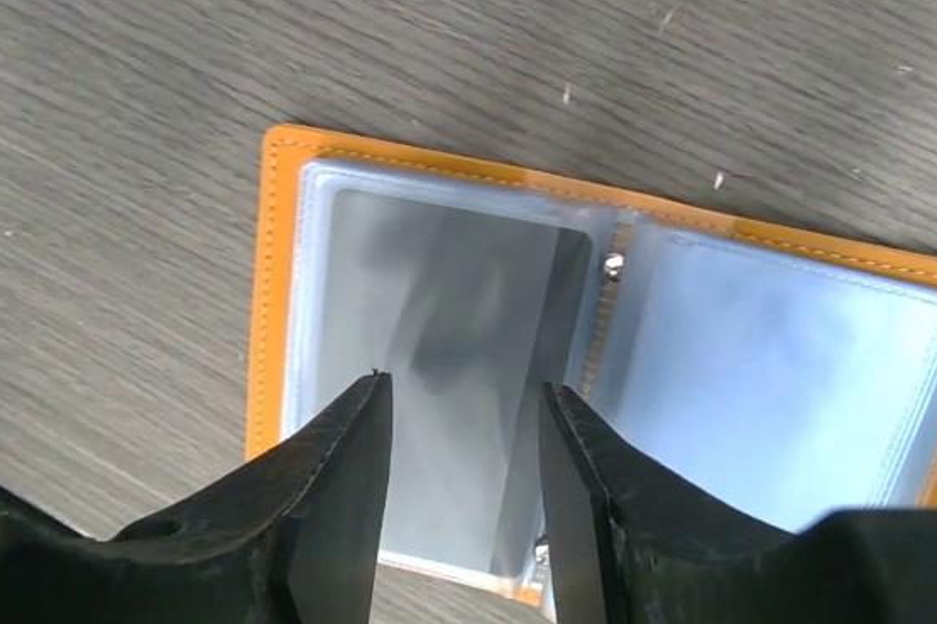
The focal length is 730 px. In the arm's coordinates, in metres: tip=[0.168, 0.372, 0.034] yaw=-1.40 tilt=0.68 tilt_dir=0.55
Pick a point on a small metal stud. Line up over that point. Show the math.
Small metal stud: at (614, 264)
Where the gripper would land: (474, 380)
Offset right in the picture ≈ 0.028 m
Offset up in the picture ≈ 0.027 m
Picture right, in the arm's axes = (cos(yaw), sin(yaw)) = (cos(-1.40), sin(-1.40)) = (0.170, -0.985)
Picture up, in the arm's axes = (-sin(yaw), cos(yaw)) = (0.985, 0.170)
Move = offset right × picture right + offset up × picture up = 0.028 × (0.170, -0.985) + 0.027 × (0.985, 0.170) = (0.031, -0.023) m
Goal = tip + move = (0.168, 0.372) + (0.031, -0.023) = (0.199, 0.349) m
Distance to move = √(0.031² + (-0.023)²) = 0.039 m
Lined up already (within 0.02 m)? 0.039 ≥ 0.02, so no
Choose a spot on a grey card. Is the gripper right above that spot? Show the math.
Grey card: at (460, 291)
Where the gripper would land: (474, 380)
Offset right in the picture ≈ -0.003 m
Offset up in the picture ≈ 0.020 m
Picture right, in the arm's axes = (cos(yaw), sin(yaw)) = (cos(-1.40), sin(-1.40)) = (0.170, -0.985)
Picture up, in the arm's axes = (-sin(yaw), cos(yaw)) = (0.985, 0.170)
Move = offset right × picture right + offset up × picture up = -0.003 × (0.170, -0.985) + 0.020 × (0.985, 0.170) = (0.019, 0.006) m
Goal = tip + move = (0.168, 0.372) + (0.019, 0.006) = (0.187, 0.378) m
Distance to move = √(0.019² + 0.006²) = 0.01992 m
Lined up (within 0.02 m)? 0.01992 < 0.02, so yes
